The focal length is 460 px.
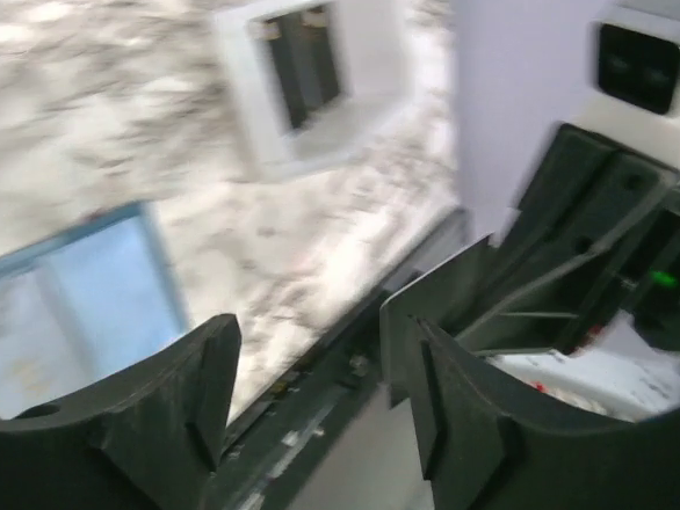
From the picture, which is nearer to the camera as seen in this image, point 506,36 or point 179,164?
point 179,164

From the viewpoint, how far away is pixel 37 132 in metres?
0.239

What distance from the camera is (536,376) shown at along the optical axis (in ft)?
1.609

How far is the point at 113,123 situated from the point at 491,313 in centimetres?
23.8

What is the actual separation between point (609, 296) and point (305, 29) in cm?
31.0

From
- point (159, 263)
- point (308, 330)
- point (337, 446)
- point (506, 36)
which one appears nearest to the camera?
point (159, 263)

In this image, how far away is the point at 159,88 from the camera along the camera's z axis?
0.962 ft

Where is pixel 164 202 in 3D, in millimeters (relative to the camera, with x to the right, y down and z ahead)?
(-119, -36, 308)

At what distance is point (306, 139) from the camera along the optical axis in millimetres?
383

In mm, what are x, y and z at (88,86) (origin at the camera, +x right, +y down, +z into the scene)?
(-141, -95, 257)

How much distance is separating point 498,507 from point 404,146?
0.561m

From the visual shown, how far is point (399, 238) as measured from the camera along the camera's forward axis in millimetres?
622

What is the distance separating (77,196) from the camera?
26.0 cm

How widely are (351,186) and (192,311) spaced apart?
0.762ft

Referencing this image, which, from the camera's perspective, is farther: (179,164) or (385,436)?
(385,436)

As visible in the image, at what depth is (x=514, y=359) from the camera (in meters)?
0.498

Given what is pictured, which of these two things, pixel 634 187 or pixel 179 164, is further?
pixel 179 164

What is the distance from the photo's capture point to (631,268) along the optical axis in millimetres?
216

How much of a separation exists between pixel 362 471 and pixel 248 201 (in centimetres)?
44.6

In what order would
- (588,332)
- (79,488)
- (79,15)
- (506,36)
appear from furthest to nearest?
(506,36), (79,15), (588,332), (79,488)

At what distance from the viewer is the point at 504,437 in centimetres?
6.0

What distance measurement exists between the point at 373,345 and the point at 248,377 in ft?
0.725

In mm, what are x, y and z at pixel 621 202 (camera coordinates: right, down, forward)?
(123, -23, 197)
